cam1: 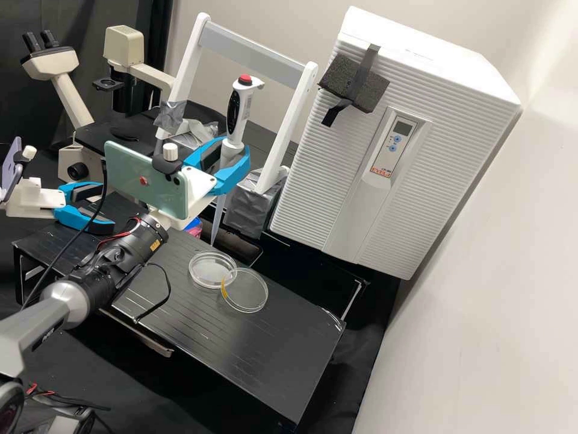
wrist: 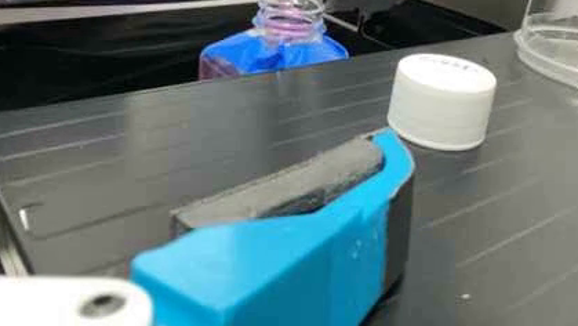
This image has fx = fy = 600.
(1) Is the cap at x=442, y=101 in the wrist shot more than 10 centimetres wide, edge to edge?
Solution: no
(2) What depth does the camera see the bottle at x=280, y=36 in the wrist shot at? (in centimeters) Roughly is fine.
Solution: 31
